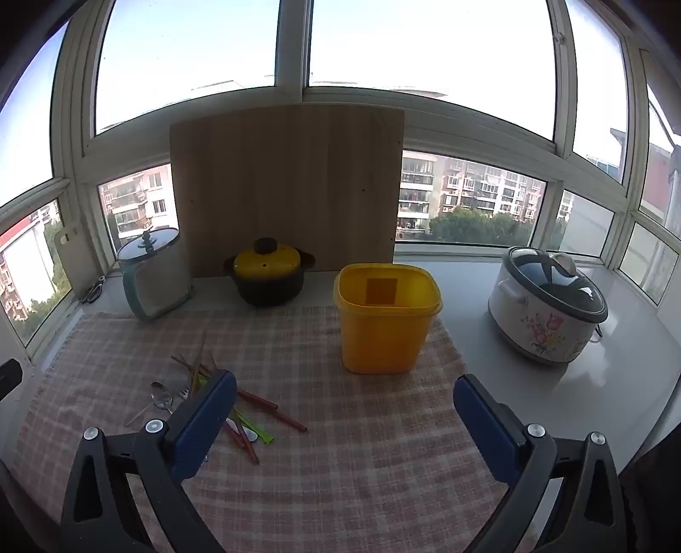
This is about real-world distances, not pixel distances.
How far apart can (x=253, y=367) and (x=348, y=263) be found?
369 mm

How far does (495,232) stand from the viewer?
78.5 cm

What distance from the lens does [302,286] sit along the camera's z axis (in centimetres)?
57.0

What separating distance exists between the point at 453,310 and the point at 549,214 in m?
0.632

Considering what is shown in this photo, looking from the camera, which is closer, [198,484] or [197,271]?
[198,484]

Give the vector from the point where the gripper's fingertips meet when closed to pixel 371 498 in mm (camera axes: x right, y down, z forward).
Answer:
(33, 203, 111)

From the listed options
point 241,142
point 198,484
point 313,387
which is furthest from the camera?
point 241,142

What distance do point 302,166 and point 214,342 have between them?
41.3 centimetres

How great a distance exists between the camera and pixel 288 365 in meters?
0.413

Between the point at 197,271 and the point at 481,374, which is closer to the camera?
the point at 481,374

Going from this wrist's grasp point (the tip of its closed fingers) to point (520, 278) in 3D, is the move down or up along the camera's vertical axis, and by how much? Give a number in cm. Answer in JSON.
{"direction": "up", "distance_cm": 6.8}

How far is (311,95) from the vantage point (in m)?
0.488

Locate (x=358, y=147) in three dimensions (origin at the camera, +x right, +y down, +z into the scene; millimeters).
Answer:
(34, -332, 518)

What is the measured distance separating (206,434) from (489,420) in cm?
10.1

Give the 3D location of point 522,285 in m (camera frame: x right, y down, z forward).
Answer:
(0.316, -0.018, 0.381)

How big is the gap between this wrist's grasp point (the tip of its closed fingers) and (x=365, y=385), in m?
0.278

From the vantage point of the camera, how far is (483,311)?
54.8 cm

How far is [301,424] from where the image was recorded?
321 millimetres

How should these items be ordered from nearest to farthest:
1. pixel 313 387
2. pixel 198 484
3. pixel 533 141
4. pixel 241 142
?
pixel 198 484, pixel 313 387, pixel 241 142, pixel 533 141

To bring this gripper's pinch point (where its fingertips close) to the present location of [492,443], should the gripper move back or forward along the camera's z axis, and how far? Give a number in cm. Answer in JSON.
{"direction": "back", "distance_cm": 5.9}

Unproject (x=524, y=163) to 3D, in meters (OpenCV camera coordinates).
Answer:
(0.554, -0.405, 0.579)

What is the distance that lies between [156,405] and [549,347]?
26.86 inches

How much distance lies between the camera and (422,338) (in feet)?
1.170

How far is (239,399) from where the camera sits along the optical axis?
1.154 ft

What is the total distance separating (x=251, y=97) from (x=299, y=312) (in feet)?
1.658

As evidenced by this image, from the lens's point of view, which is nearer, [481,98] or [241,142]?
[241,142]

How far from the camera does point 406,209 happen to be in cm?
71.7
